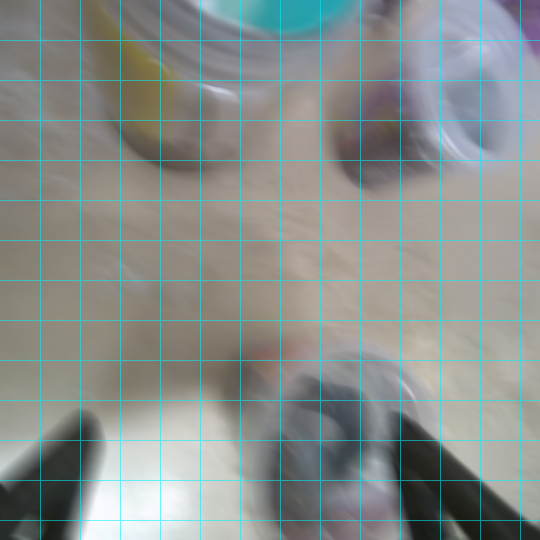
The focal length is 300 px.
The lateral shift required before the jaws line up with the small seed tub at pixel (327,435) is 1.0 inches to the right.
